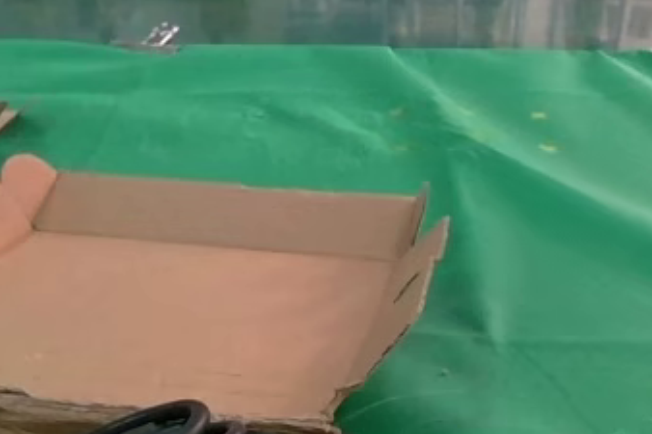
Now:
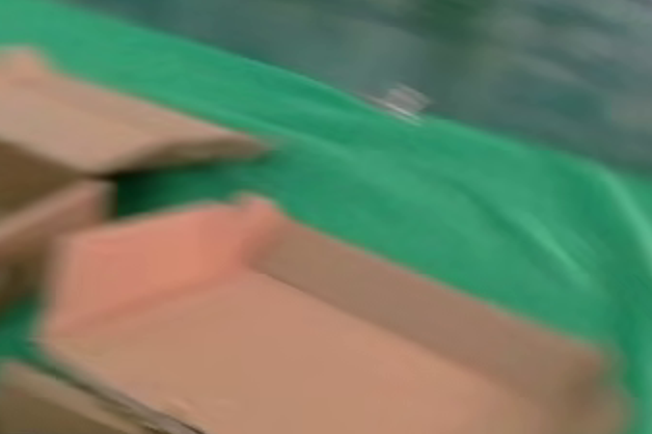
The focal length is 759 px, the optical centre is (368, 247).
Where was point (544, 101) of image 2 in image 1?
[326, 30]
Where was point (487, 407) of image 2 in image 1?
[320, 282]
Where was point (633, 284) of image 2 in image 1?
[434, 136]
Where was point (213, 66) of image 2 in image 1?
out of view
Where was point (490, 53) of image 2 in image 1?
out of view
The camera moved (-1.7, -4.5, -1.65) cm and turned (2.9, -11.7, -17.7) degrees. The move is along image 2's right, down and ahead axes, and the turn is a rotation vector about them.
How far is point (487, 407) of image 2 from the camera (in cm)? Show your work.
Same point in image 1: (320, 282)
Lens distortion: small
Without the rotation = (320, 282) rotated by (-2.9, 11.7, 17.7) degrees = (459, 328)
Shift in y = 328 - 407 = -79 px
Pixels from centre = 328 - 247 = 81 px
Depth = (focal length * move down - pixels from centre * move ahead) / shift = (759 * (-4.5) - 81 * (-1.65)) / (-79) = (-3415.5 - (-133.65)) / (-79) = -3281.85 / (-79) = 41.5 cm
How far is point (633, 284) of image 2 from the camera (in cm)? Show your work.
Same point in image 1: (434, 136)
Lens distortion: small
Without the rotation = (434, 136) rotated by (-2.9, 11.7, 17.7) degrees = (618, 221)
Shift in y = 221 - 284 = -63 px
Pixels from centre = 221 - 247 = -26 px
Depth = (focal length * move down - pixels from centre * move ahead) / shift = (759 * (-4.5) - (-26) * (-1.65)) / (-63) = (-3415.5 - 42.9) / (-63) = -3458.4 / (-63) = 54.9 cm
